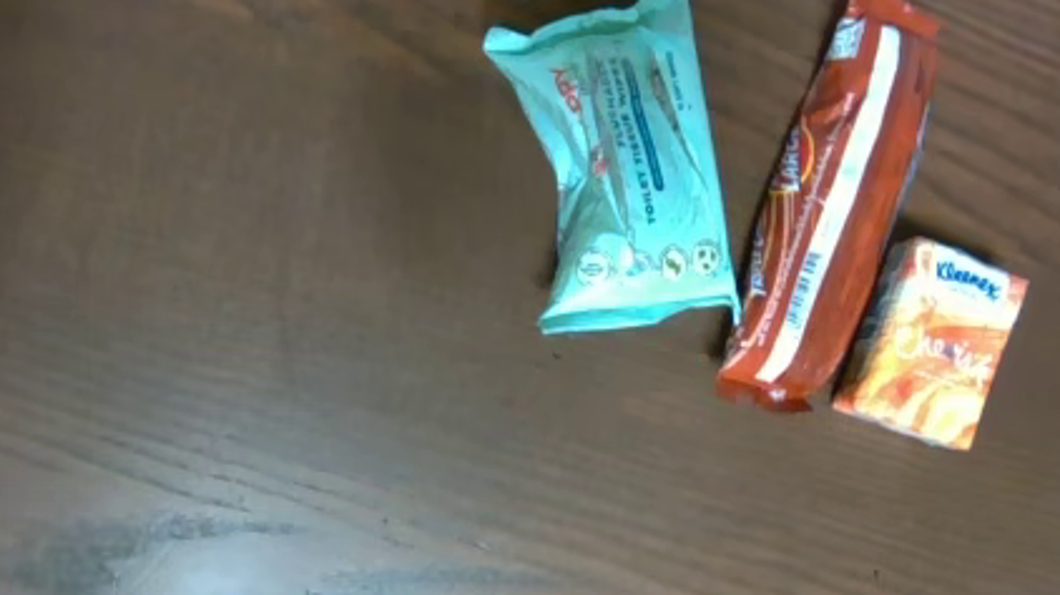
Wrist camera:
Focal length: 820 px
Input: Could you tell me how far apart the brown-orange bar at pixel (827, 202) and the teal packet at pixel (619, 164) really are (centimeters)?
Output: 8.7cm
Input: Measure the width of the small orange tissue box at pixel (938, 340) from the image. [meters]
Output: 0.056m, roughly.
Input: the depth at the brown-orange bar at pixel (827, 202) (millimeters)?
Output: 311mm from the camera.
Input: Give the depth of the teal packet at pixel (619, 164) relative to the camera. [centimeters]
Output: Around 28.6cm.
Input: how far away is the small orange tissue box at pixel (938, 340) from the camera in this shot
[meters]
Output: Somewhere near 0.320m.
